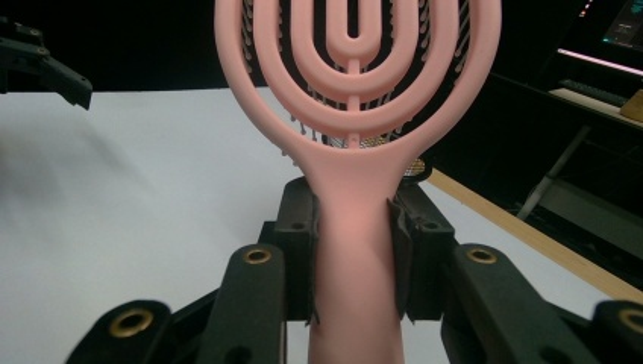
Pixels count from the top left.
estimated depth of the spot at 196,238: 26.6 cm
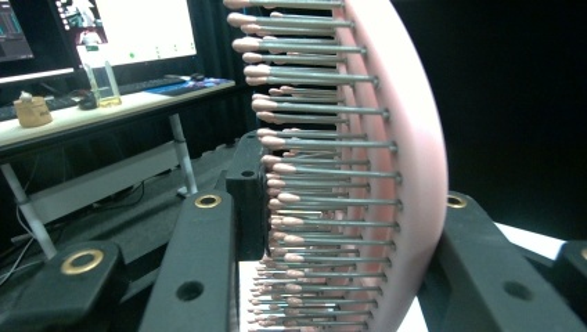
estimated depth of the spot at 148,94: 128.2 cm
